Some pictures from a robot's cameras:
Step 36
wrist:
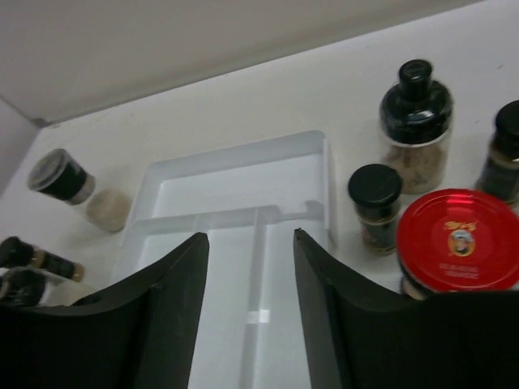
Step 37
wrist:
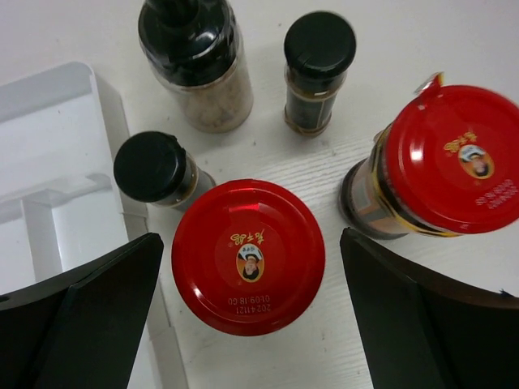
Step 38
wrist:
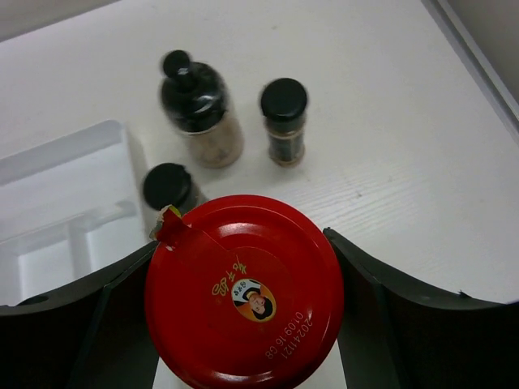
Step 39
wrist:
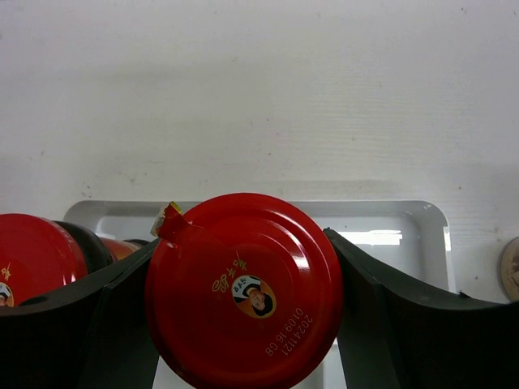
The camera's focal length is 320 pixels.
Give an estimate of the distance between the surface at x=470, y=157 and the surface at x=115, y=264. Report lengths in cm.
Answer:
27.9 centimeters
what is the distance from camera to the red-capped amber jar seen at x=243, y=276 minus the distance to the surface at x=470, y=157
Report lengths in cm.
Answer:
-15.9 centimeters
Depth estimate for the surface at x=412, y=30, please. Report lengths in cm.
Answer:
29.4 centimeters
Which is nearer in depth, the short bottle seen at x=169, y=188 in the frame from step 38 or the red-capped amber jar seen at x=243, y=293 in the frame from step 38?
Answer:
the red-capped amber jar
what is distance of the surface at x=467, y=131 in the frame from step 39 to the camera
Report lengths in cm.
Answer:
26.9 centimeters
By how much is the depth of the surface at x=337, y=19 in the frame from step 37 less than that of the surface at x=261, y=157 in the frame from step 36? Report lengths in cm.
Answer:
25.2 centimeters
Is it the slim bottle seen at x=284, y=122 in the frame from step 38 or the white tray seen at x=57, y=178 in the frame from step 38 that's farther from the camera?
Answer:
the white tray
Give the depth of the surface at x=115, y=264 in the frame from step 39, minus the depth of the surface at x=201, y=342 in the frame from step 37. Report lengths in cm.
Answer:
-15.5 centimeters
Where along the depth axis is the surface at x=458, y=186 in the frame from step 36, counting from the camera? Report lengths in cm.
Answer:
32.8 centimeters
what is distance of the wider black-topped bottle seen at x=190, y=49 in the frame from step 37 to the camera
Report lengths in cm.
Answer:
17.6 centimeters
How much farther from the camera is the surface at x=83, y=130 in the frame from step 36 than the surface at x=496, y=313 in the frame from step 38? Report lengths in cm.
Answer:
64.6 centimeters
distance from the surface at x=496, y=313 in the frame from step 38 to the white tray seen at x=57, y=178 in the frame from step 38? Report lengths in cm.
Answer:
43.4 centimeters
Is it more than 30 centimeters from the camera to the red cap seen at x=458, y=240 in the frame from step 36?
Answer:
nope
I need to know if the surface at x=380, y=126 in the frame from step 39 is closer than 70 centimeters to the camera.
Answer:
yep
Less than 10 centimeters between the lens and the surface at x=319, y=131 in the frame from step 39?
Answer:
nope
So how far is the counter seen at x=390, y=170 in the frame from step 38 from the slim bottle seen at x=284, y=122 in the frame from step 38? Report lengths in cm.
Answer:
15.0 centimeters
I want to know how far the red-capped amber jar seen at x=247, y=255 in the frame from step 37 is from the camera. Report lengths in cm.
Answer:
13.3 centimeters
